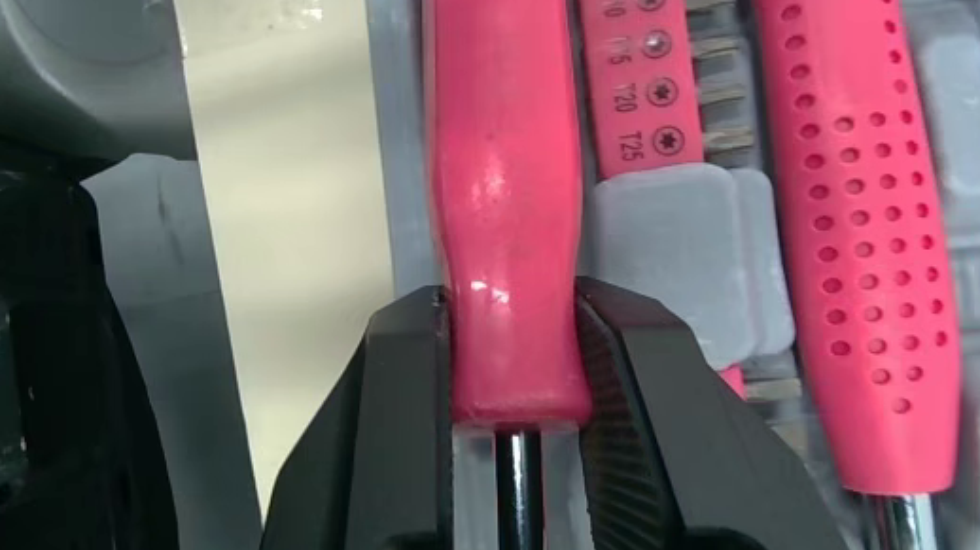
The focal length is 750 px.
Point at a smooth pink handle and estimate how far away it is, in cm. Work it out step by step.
Pixel: (496, 65)
Edges: (427, 141), (578, 134)
Span in the image = sqrt((578 - 427)^2 + (141 - 134)^2) = 151 px
True span ≈ 2.1 cm
Distance from the camera = focal length * true span / span in the image = 750 * 2.1 / 151 = 10.4 cm
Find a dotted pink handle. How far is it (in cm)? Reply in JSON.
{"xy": [846, 121], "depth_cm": 11.1}
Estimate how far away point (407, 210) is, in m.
0.120
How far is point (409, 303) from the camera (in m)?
0.093
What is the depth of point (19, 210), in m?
0.212
